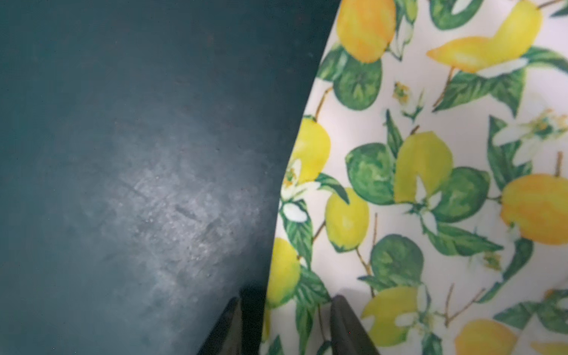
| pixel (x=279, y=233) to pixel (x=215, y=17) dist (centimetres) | 8.1 |
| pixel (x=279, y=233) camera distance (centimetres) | 10.0 |
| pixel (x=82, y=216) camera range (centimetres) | 9.8 |
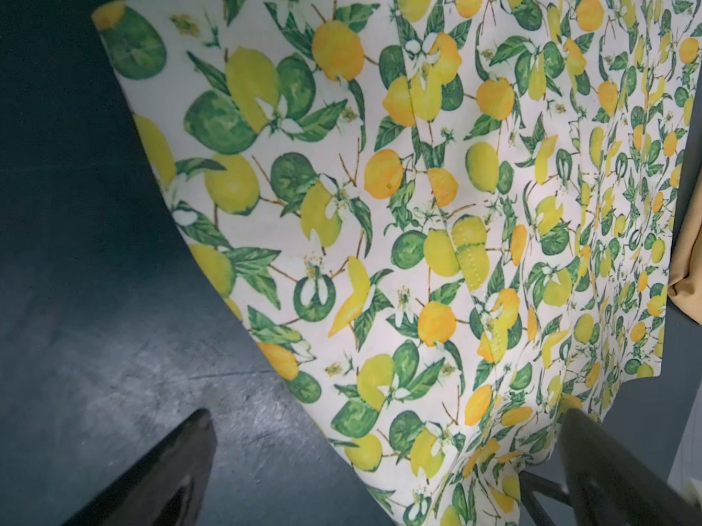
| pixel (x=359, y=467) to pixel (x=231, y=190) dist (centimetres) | 13.1 |
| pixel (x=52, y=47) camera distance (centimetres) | 11.1 |
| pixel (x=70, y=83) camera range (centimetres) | 11.5 |
